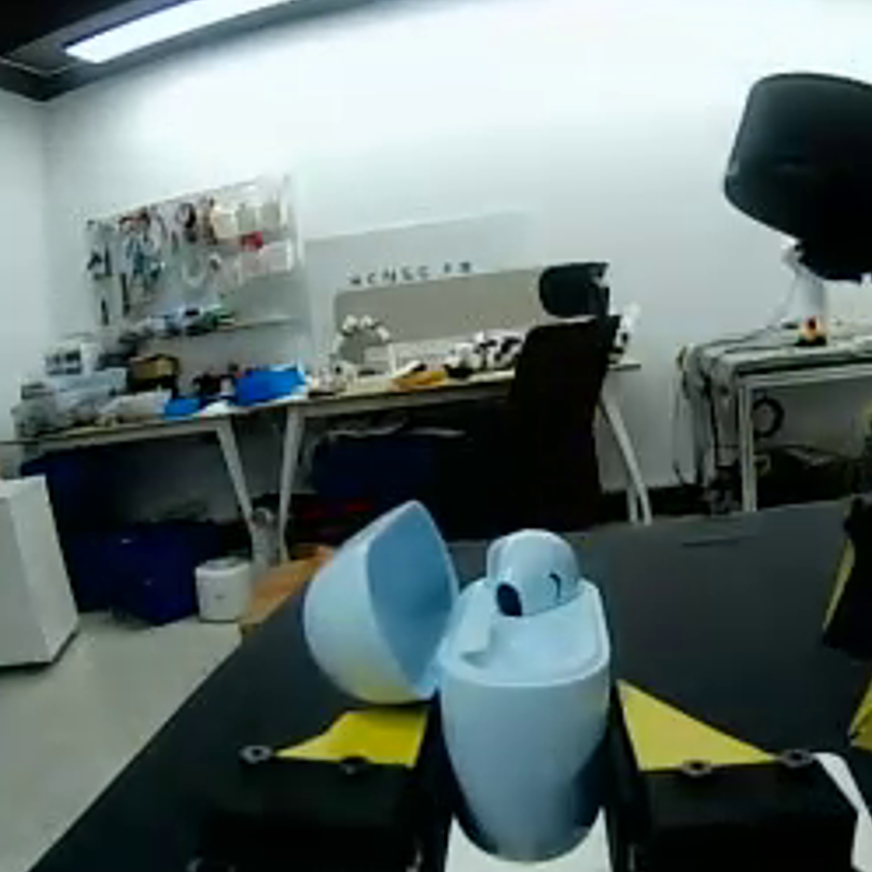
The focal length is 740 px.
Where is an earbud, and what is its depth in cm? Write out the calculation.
Position in the image: (530, 565)
Opposite edges: (492, 582), (577, 561)
Size in the image = √((577 - 492)² + (582 - 561)²) = 88 px
Physical size ≈ 1.4 cm
Distance = focal length · physical size / size in the image = 740 · 1.4 / 88 = 11.8 cm
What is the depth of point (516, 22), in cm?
294.1
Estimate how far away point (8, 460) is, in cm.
276.4
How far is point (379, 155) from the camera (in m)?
3.033
